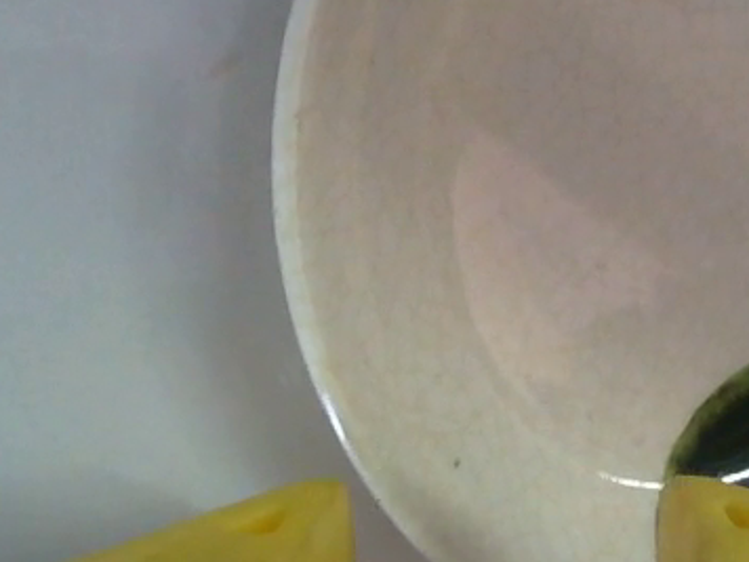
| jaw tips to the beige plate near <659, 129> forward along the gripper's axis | 58 mm |
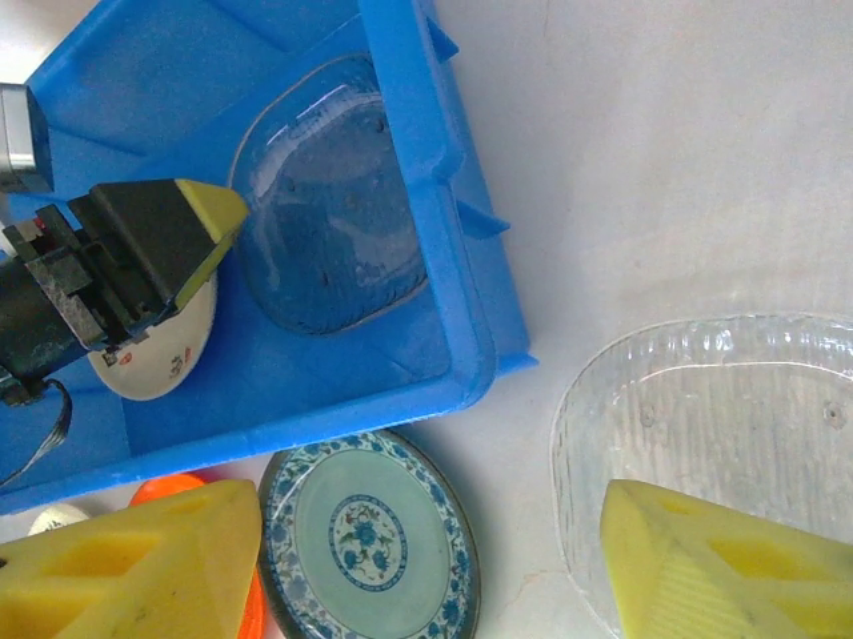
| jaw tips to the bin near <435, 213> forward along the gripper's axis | 99 mm |
